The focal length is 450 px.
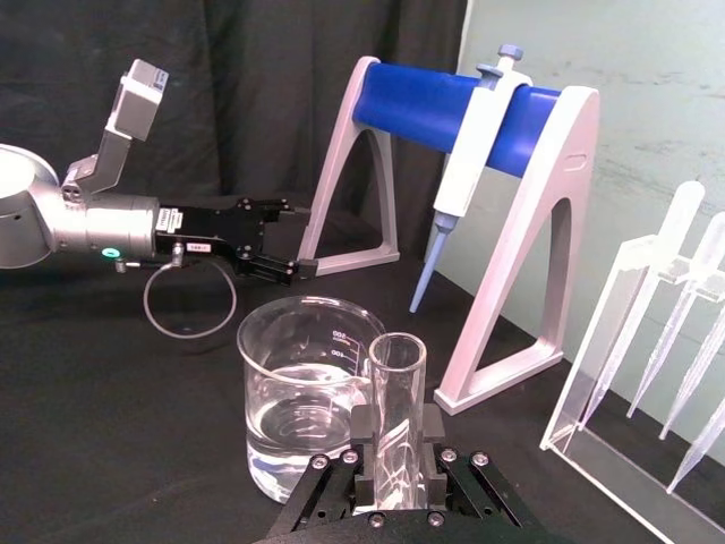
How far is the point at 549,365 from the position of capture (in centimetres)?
47.7

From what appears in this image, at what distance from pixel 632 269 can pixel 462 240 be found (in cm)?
73.3

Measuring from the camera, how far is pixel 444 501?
13.3 centimetres

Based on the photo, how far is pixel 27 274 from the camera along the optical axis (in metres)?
0.528

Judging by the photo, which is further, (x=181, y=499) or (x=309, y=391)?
(x=181, y=499)

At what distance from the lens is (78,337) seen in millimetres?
439

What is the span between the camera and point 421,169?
1.017 meters

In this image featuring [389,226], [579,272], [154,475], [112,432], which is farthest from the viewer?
[579,272]

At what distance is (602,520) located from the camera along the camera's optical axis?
0.323 metres

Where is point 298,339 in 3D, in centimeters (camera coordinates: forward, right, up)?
(33.3, -4.7, -5.0)

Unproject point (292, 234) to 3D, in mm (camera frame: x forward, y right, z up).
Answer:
(722, -111, 63)

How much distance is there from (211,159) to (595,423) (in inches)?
28.85

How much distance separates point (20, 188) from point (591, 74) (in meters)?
0.770

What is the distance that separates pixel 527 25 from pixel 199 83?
580mm

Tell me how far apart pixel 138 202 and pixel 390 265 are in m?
0.366

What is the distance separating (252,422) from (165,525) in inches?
3.47

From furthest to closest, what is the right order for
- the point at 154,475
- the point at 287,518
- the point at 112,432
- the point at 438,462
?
the point at 112,432, the point at 154,475, the point at 438,462, the point at 287,518

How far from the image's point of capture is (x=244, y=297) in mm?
535

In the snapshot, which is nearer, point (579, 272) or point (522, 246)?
point (522, 246)

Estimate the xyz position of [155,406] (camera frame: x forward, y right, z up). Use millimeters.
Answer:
(372, -172, -112)

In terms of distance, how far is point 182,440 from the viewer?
34.4 centimetres

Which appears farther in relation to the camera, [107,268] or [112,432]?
[107,268]

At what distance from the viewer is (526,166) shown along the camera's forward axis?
1.149 feet
